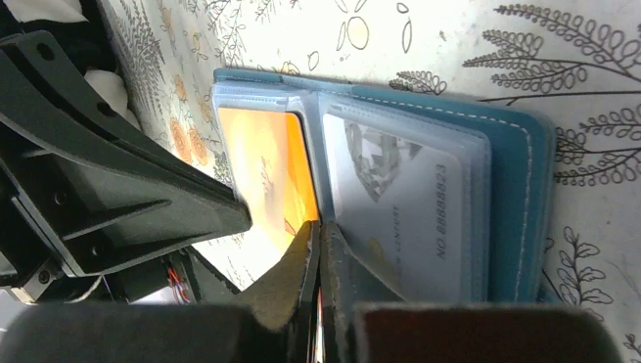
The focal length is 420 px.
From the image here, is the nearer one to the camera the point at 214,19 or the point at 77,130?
the point at 77,130

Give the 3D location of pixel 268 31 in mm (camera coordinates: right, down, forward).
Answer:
(-19, -56, 158)

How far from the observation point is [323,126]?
0.13 metres

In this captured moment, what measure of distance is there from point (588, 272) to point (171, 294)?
523mm

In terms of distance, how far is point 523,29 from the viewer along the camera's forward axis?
0.262ft

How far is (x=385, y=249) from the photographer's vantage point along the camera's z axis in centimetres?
12.5

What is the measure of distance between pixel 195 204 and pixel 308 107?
0.08m

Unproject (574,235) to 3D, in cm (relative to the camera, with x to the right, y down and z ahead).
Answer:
(5.2, 1.1, 8.6)

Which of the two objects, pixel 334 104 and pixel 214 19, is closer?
pixel 334 104

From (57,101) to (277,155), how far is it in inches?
3.97

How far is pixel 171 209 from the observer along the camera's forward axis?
0.19m

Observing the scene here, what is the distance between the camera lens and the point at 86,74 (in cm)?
35.8

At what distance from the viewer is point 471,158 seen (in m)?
0.09

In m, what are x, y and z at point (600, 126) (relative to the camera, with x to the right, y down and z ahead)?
(0.050, -0.010, 0.075)

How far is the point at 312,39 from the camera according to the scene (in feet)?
0.45

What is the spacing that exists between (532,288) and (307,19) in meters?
0.10

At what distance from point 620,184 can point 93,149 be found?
0.18 metres

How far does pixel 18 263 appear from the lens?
0.18 meters

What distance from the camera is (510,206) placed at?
91 mm

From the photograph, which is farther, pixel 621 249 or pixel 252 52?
pixel 252 52

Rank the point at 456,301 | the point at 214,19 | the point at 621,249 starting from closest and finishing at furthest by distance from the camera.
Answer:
the point at 621,249, the point at 456,301, the point at 214,19

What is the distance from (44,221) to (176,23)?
5.00 inches

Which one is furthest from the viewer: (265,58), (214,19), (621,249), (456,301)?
(214,19)
